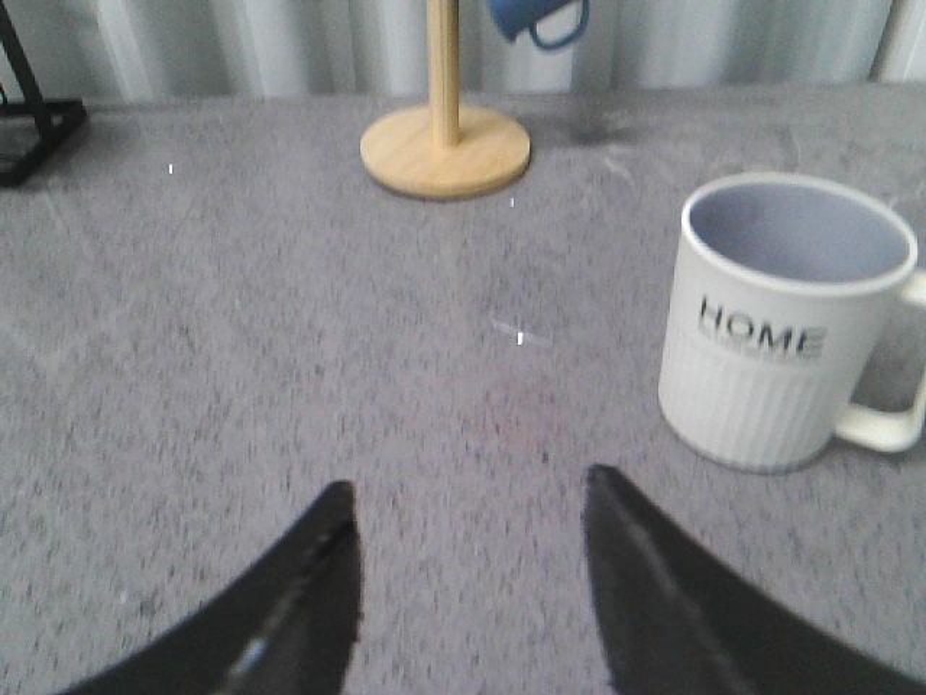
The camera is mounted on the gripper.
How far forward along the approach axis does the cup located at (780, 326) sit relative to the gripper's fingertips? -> approximately 144 millimeters
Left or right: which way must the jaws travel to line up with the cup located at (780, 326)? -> right
